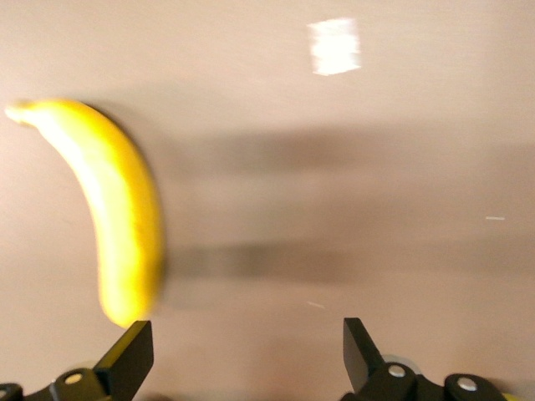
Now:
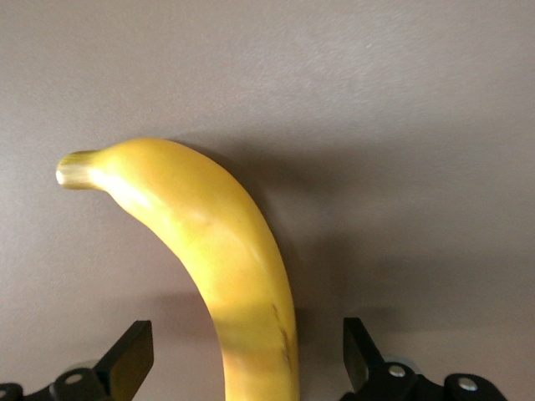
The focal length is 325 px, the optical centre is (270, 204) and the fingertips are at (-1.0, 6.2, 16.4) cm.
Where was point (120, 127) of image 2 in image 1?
[52, 86]
